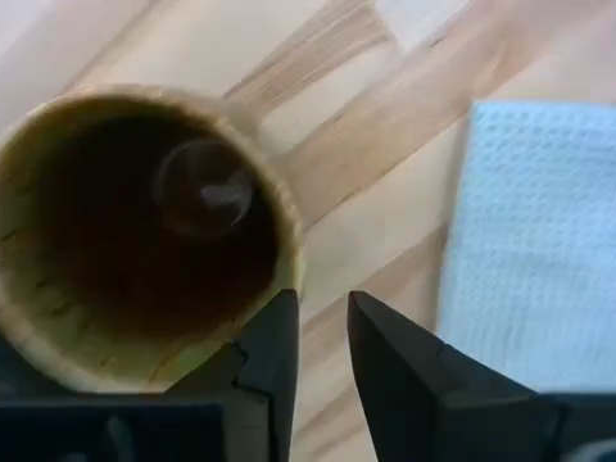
### What is the depth value of point (16, 159)? Reply in plain English.
Seen from the camera, point (16, 159) lies at a depth of 4.4 inches.

### What is the depth value of the brown mug at (135, 238)? Reply in plain English.
Seen from the camera, the brown mug at (135, 238) lies at a depth of 7.8 inches.

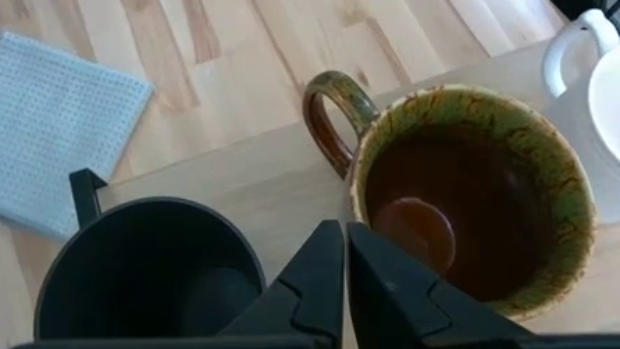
### What is the depth value of point (417, 267)? Reply in plain English.
Seen from the camera, point (417, 267) lies at a depth of 3.2 inches.

### What is the depth value of the brown mug at (473, 193)? Reply in plain English.
Seen from the camera, the brown mug at (473, 193) lies at a depth of 9.1 inches.

